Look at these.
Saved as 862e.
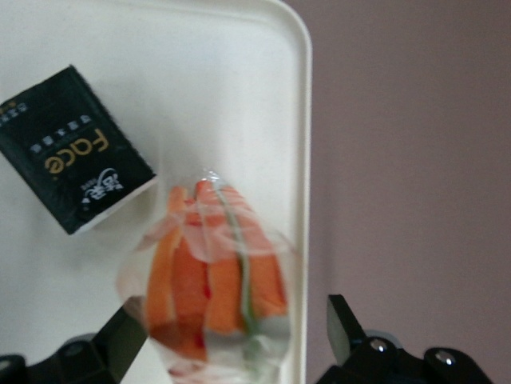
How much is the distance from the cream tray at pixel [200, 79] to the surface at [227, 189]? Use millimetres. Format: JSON {"estimate_mm": 75}
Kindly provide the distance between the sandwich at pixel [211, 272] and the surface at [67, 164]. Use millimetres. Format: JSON {"estimate_mm": 104}
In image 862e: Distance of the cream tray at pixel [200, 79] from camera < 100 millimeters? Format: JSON {"estimate": false}
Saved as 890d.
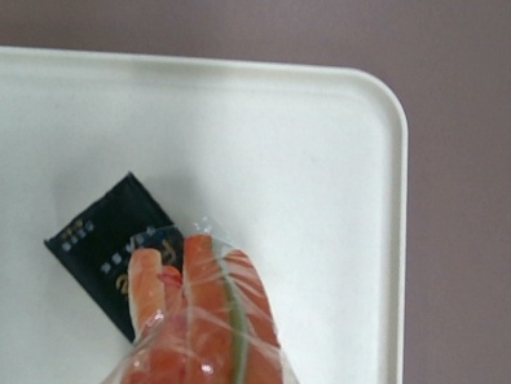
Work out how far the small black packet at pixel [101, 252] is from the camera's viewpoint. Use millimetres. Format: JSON {"estimate_mm": 232}
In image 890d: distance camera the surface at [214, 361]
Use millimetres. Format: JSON {"estimate_mm": 114}
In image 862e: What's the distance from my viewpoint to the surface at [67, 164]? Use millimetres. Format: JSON {"estimate_mm": 156}
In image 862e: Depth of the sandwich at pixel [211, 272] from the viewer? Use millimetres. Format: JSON {"estimate_mm": 108}
